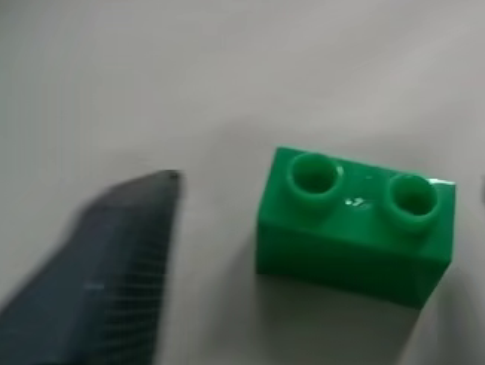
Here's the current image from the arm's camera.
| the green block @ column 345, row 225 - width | 3 cm |
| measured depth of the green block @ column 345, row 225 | 10 cm |
